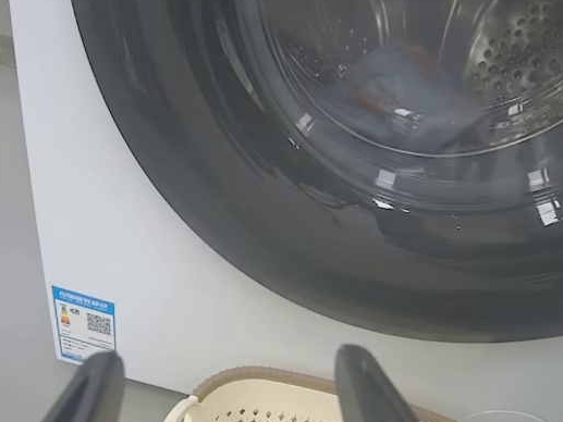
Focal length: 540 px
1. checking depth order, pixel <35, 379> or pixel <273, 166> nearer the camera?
pixel <273, 166>
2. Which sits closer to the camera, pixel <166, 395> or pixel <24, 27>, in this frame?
pixel <24, 27>
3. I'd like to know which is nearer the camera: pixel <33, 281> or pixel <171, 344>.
pixel <171, 344>
